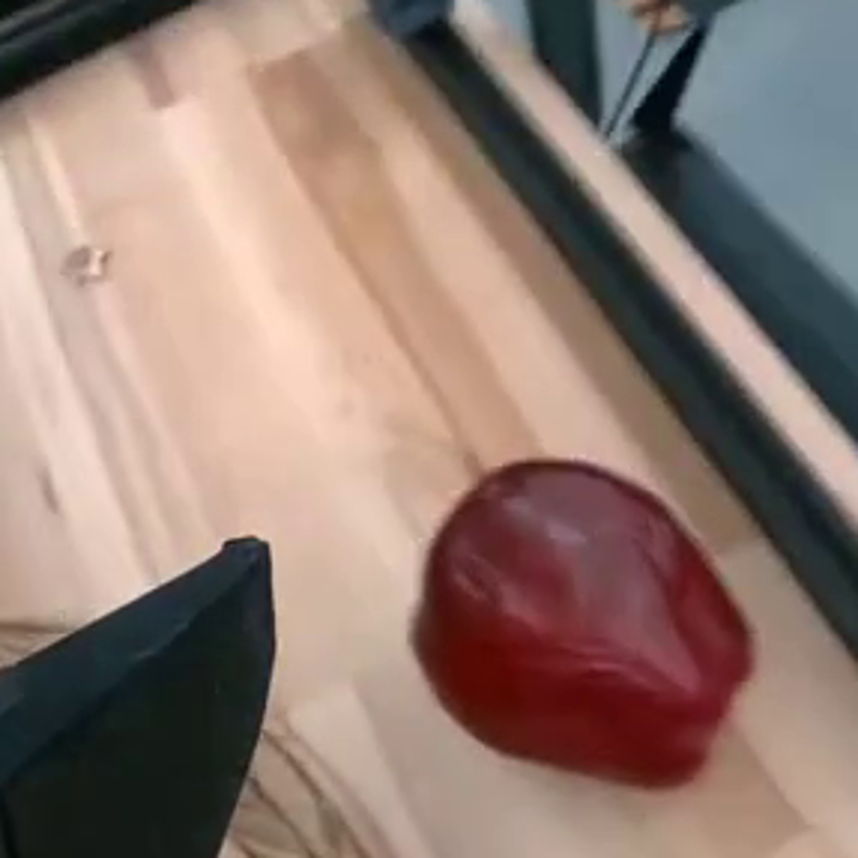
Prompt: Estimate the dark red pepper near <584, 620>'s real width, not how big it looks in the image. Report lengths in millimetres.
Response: Approximately 82 mm.

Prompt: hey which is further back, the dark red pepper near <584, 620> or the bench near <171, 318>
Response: The bench.

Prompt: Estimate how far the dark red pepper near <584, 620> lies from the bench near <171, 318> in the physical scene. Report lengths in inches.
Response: Approximately 9.0 in.

